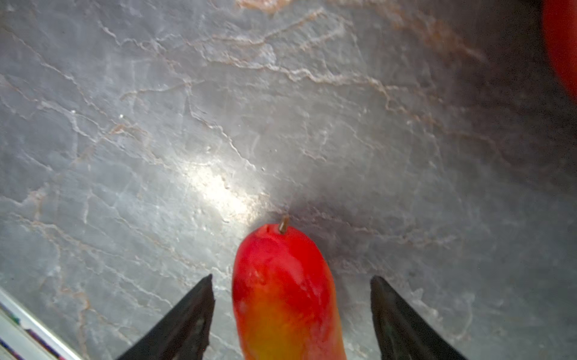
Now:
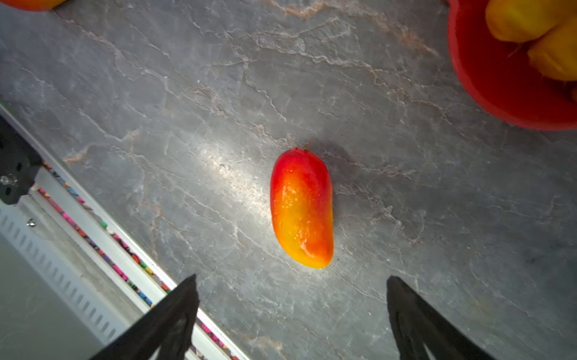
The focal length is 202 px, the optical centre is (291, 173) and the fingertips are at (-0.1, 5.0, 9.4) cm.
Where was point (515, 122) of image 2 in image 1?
out of view
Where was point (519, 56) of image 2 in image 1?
out of view
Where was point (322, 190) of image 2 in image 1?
[320, 302]
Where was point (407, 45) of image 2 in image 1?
[436, 47]
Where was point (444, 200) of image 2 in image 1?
[502, 279]
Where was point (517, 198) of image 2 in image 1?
out of view
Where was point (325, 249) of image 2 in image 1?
out of view
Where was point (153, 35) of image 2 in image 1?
[48, 51]
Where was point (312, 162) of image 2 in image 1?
[296, 251]
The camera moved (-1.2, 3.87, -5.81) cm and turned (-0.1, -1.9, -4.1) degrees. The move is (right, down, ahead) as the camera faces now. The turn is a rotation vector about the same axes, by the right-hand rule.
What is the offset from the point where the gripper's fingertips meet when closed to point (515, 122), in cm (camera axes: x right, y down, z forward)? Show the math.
In image 1: out of view, so can't triangulate
Depth ≈ 10.2 cm
Right of the camera ≈ 11.3 cm
Down from the camera ≈ -2.4 cm
Offset = (right, down, depth) - fingertips = (11.3, -2.4, 10.2) - (-0.1, 5.0, 9.4) = (11.4, -7.4, 0.8) cm
Between the fingers? no
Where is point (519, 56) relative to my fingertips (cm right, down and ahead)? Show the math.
In image 1: out of view, so can't triangulate
Depth ≈ 11.9 cm
Right of the camera ≈ 13.5 cm
Down from the camera ≈ -6.5 cm
Offset = (right, down, depth) - fingertips = (13.5, -6.5, 11.9) - (-0.1, 5.0, 9.4) = (13.6, -11.5, 2.5) cm
Between the fingers? no
